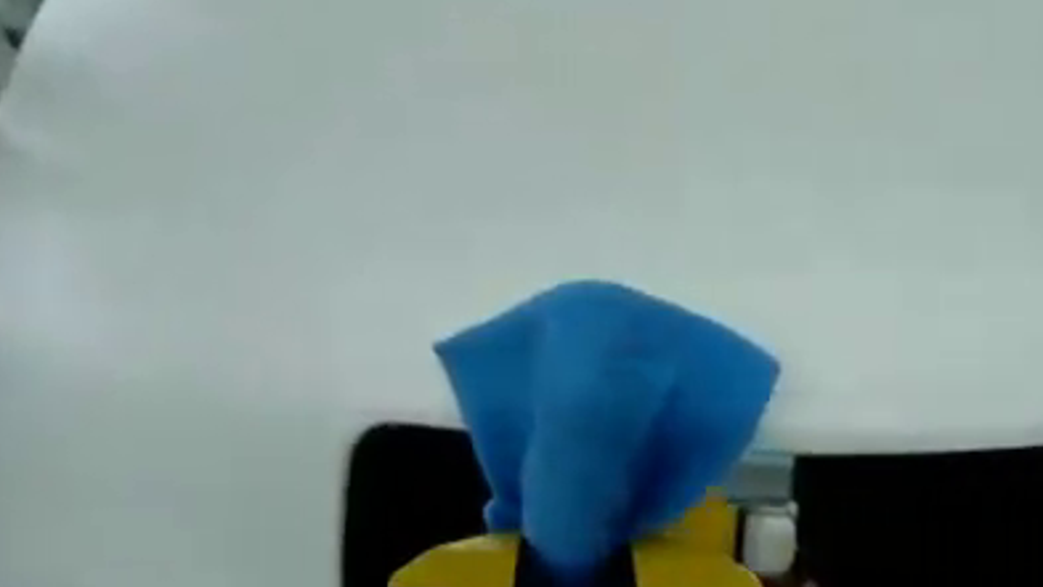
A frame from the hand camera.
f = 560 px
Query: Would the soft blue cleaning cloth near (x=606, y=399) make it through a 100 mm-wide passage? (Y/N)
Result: Y
